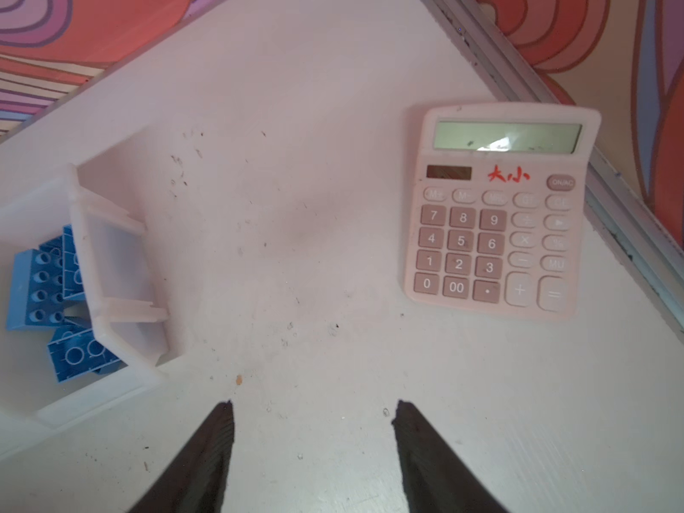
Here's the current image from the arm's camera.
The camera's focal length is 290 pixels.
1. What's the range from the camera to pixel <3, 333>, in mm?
About 208 millimetres.
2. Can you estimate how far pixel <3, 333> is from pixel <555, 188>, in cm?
About 44.9 centimetres.
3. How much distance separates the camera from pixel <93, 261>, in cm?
About 19.7 centimetres.
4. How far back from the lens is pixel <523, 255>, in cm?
About 23.0 centimetres.
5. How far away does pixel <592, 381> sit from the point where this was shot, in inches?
About 9.0 inches.
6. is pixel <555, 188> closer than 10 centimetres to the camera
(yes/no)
No.
